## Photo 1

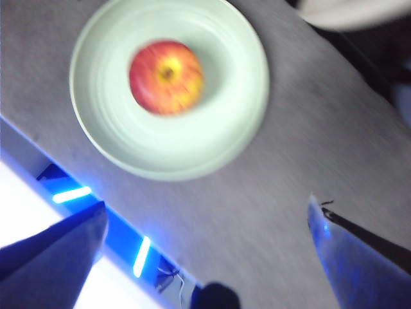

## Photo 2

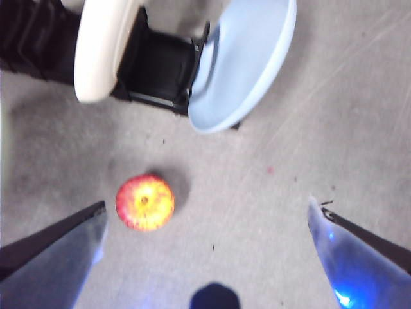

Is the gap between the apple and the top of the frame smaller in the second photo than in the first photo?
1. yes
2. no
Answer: 2.
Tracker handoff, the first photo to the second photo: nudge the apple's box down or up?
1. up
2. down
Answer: 2.
